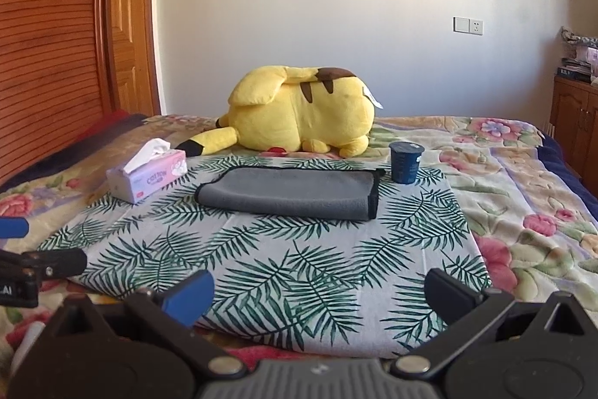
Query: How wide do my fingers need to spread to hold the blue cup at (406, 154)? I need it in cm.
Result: about 5.3 cm
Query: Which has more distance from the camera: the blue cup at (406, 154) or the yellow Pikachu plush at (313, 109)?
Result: the yellow Pikachu plush
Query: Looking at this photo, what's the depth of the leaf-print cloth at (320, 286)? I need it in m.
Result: about 0.336 m
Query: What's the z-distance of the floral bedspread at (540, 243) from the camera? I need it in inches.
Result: about 16.3 in
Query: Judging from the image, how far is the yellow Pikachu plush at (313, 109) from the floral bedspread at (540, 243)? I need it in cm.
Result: about 57.9 cm
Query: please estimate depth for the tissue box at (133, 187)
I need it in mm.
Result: about 496 mm
